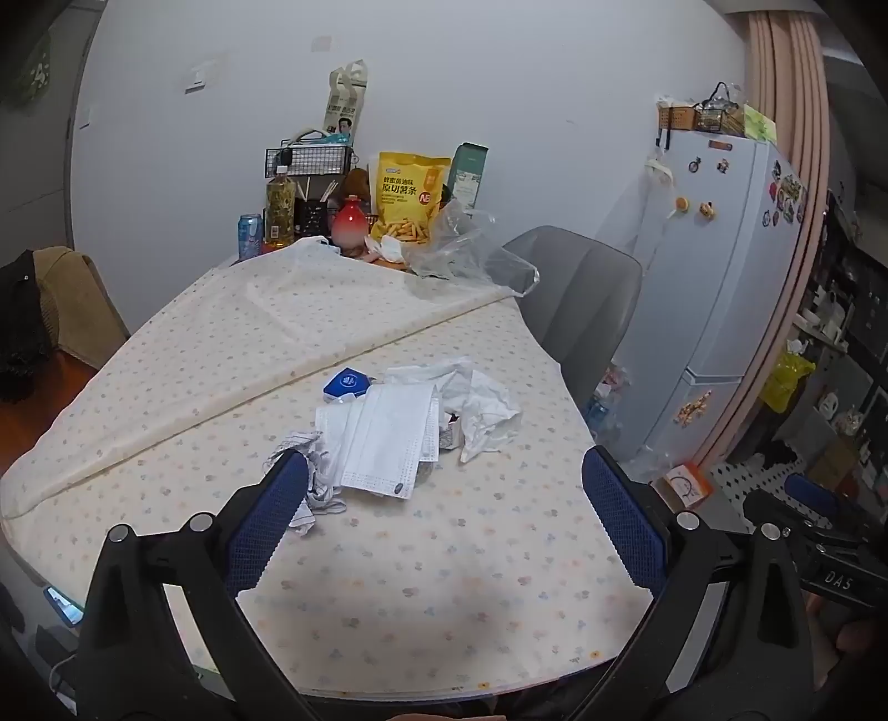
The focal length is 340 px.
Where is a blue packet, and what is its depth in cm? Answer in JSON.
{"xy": [347, 384], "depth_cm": 36.7}
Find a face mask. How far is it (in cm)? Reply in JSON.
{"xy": [383, 444], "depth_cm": 25.0}
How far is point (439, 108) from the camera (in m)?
0.92
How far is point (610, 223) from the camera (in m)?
1.19
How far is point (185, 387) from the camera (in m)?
0.33
